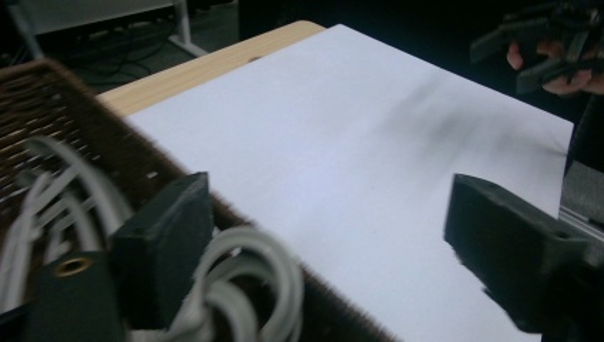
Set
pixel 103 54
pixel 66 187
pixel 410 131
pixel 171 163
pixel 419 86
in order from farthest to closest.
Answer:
1. pixel 103 54
2. pixel 419 86
3. pixel 410 131
4. pixel 66 187
5. pixel 171 163

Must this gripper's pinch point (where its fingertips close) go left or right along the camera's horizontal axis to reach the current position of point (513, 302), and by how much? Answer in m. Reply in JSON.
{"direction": "right", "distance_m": 0.038}

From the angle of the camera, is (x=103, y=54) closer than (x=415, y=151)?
No

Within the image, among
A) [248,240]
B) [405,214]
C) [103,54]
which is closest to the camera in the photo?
[248,240]

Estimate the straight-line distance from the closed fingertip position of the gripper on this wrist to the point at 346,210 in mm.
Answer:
238

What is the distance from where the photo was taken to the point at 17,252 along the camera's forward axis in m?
0.244

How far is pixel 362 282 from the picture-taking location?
11.26 inches

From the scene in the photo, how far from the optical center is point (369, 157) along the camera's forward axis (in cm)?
41.0

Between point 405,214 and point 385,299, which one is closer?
point 385,299

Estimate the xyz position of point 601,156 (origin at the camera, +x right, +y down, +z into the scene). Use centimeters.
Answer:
(138.5, -6.6, 140.9)

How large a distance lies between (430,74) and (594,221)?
3.984ft

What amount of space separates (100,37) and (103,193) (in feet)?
6.759

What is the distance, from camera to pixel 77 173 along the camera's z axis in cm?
27.1

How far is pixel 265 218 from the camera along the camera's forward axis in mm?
322

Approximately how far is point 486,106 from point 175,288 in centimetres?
61.1

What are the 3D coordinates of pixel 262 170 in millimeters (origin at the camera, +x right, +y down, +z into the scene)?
(-45, 0, 370)

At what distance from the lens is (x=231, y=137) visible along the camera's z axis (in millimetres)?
401

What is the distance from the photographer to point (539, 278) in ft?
0.209

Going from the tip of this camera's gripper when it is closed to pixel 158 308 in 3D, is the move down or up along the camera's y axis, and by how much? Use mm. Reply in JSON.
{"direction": "down", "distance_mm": 22}

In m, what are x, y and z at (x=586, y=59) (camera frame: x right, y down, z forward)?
(0.280, -0.109, 0.300)

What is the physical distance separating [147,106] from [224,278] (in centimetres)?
35.8

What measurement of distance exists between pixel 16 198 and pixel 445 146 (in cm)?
50.7

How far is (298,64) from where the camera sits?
559 mm

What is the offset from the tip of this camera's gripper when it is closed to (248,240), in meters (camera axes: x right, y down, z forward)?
(-0.040, 0.032, 0.060)

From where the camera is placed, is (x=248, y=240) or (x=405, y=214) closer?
(x=248, y=240)

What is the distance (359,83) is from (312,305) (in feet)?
1.483

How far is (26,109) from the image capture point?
0.841ft
